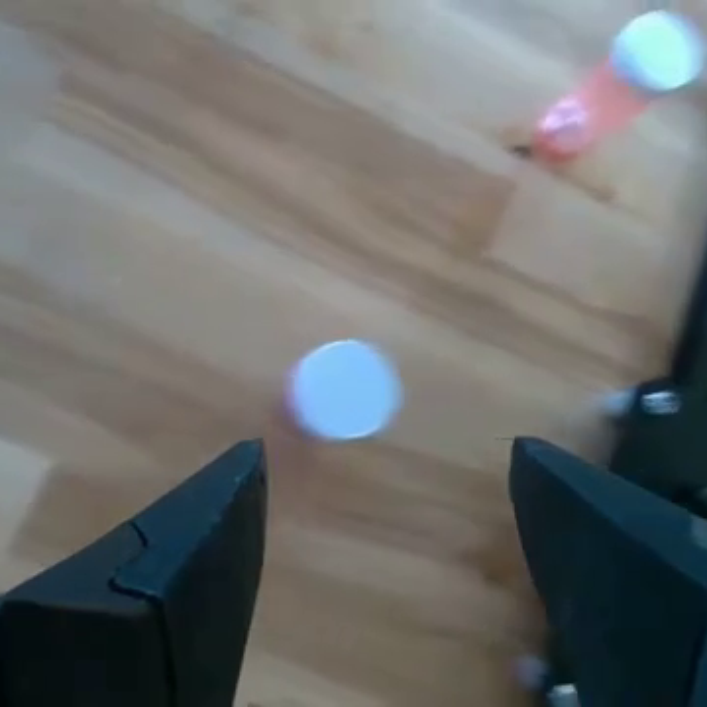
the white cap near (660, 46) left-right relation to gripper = Right.
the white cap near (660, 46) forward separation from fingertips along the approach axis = 0.131 metres.
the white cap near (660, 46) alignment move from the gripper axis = Right by 0.094 metres, then up by 0.077 metres.
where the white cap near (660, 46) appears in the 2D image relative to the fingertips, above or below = Above.
